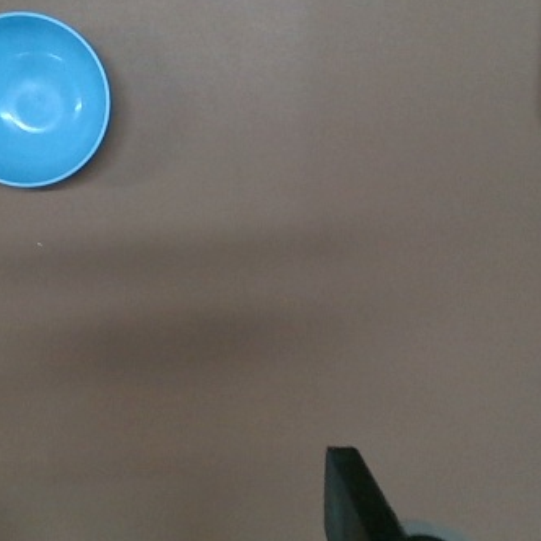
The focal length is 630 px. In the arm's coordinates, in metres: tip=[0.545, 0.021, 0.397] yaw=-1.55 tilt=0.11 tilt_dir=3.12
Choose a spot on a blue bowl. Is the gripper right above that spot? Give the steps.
Blue bowl: pixel (21, 85)
Where the gripper would land: (171, 200)
Offset right in the image ≈ -0.123 m
Offset up in the image ≈ 0.104 m
Image right, in the arm's axes = (cos(yaw), sin(yaw)) = (cos(-1.55), sin(-1.55)) = (0.021, -1.000)
Image up, in the arm's axes = (-sin(yaw), cos(yaw)) = (1.000, 0.021)
Move = offset right × image right + offset up × image up = -0.123 × (0.021, -1.000) + 0.104 × (1.000, 0.021) = (0.101, 0.125) m
New position = tip + move = (0.545, 0.021) + (0.101, 0.125) = (0.646, 0.146) m
Distance to move = √(0.101² + 0.125²) = 0.161 m
Lined up (within 0.02 m)? 0.161 ≥ 0.02, so no
